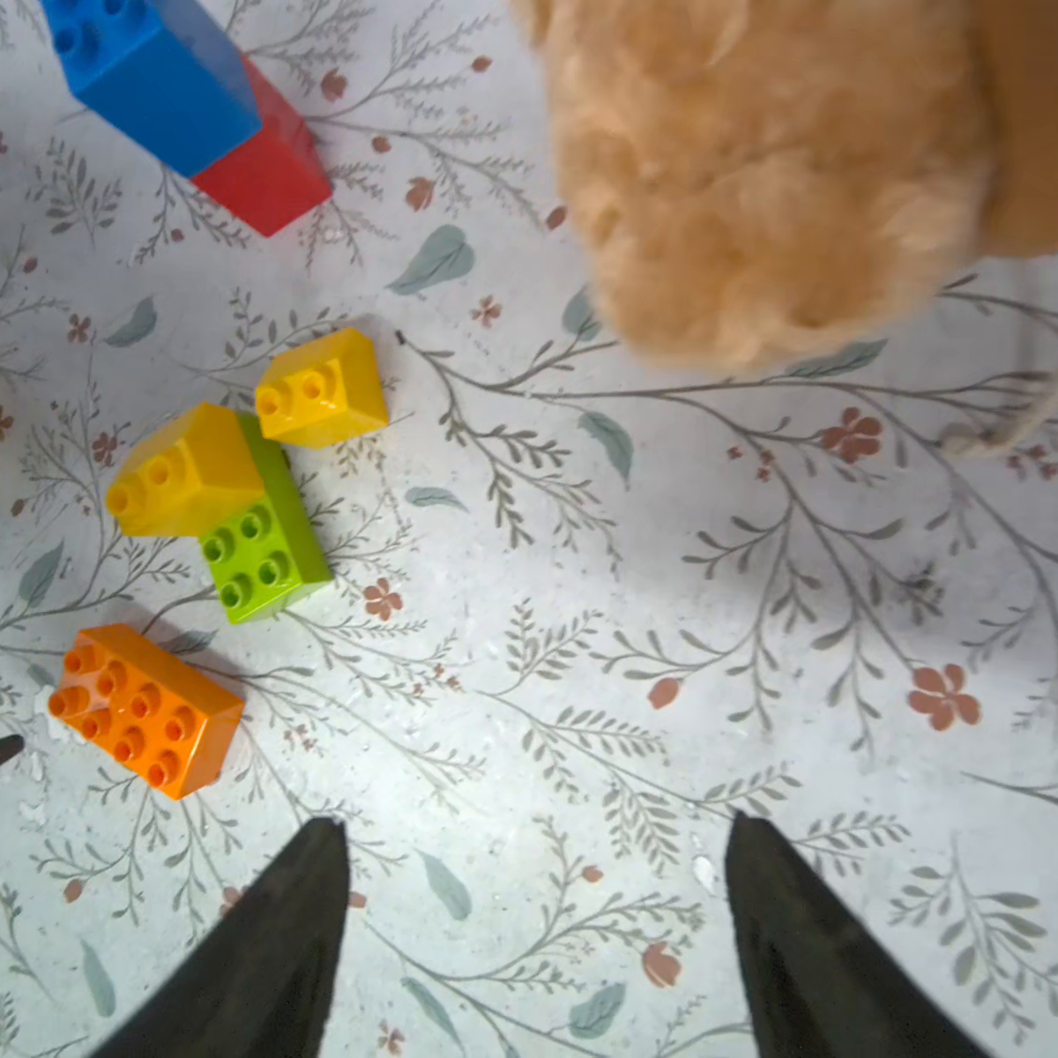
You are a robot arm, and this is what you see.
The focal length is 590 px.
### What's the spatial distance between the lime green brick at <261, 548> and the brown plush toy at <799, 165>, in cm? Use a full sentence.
A string stretched from the lime green brick at <261, 548> to the brown plush toy at <799, 165> would measure 18.5 cm.

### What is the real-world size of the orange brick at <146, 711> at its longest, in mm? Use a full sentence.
The physical length of the orange brick at <146, 711> comes to roughly 69 mm.

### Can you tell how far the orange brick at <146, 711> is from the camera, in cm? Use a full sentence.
The distance from the camera to the orange brick at <146, 711> is 20.7 cm.

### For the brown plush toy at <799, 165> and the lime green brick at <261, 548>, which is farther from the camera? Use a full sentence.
For the brown plush toy at <799, 165> versus the lime green brick at <261, 548>, the deeper object is the lime green brick.

